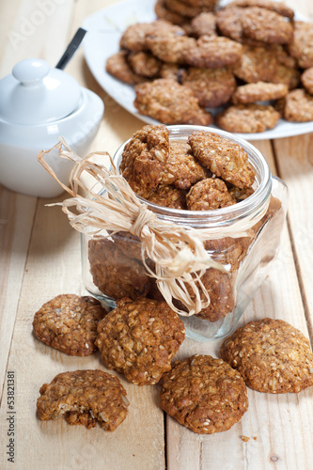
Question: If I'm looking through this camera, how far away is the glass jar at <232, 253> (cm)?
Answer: 59.3 cm

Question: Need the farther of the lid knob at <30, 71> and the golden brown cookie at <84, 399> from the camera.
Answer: the lid knob

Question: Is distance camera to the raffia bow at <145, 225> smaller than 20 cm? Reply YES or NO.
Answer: NO

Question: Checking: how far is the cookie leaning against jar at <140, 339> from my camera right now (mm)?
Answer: 581 mm

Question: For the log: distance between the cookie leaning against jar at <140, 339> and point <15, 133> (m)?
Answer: 0.219 m

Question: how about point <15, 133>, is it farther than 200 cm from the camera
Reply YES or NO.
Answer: NO

